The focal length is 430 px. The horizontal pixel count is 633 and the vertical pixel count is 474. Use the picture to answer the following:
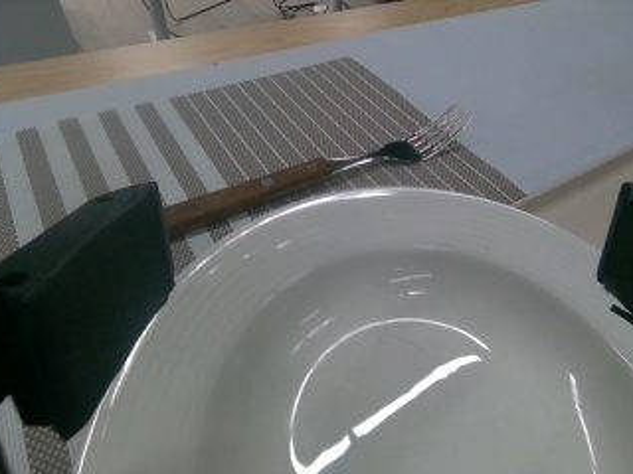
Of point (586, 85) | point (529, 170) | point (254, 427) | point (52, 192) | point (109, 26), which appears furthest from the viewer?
point (109, 26)

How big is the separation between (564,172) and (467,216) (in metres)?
0.121

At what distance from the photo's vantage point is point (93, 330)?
0.069m

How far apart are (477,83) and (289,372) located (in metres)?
0.283

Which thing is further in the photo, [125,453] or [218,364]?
[218,364]

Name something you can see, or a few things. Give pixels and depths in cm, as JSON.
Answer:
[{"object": "plate", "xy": [404, 326], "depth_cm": 17.8}]

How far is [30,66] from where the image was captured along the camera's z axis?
362 millimetres

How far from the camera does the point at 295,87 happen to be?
12.72 inches

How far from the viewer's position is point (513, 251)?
181 mm

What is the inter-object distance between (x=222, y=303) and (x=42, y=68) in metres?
0.313

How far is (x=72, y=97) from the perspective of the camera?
30.1 cm

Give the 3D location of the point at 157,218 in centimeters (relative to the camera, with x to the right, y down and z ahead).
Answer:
(-3.0, -0.4, 8.5)

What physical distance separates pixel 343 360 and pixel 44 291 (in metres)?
0.126

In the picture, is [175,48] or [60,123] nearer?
[60,123]

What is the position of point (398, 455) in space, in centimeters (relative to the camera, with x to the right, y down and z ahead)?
(2.9, 7.6, 14.7)

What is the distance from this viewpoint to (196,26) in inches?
67.21

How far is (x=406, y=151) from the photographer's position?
0.274 meters

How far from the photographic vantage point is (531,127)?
0.297 m
